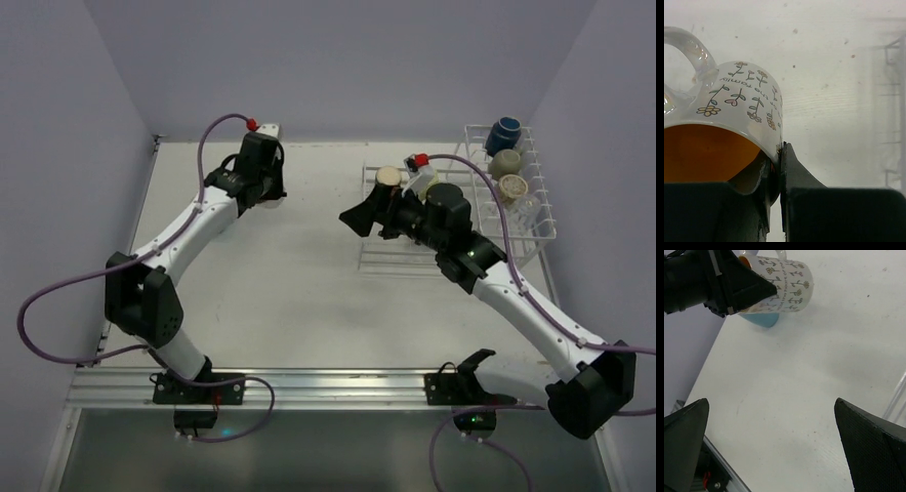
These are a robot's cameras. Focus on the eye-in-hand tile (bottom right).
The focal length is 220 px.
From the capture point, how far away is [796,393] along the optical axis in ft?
1.549

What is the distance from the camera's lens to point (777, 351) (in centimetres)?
54.4

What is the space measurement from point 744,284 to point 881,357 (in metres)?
0.265

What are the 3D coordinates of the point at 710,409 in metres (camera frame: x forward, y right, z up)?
(0.641, -0.228, -0.116)

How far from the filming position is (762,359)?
56.7 cm

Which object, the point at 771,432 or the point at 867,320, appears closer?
the point at 867,320

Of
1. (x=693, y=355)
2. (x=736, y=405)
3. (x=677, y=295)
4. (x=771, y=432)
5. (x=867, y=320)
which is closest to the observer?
(x=677, y=295)

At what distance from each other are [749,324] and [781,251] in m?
0.297

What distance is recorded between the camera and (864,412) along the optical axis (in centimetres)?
11.1

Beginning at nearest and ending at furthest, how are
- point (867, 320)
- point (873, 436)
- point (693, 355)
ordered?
point (873, 436) → point (867, 320) → point (693, 355)

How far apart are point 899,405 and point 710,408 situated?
507mm

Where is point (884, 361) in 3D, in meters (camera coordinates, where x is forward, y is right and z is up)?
(0.382, 0.172, 0.016)

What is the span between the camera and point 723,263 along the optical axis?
0.238m

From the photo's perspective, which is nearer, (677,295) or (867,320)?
(677,295)

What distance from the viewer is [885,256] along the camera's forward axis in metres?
0.442

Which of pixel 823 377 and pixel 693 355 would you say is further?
pixel 693 355

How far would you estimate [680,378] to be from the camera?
743mm

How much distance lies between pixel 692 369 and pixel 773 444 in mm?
460

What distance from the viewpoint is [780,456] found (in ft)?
1.471

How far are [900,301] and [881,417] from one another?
8.22 inches

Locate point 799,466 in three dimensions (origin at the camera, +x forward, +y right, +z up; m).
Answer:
(0.416, 0.028, -0.185)

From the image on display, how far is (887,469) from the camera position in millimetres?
82
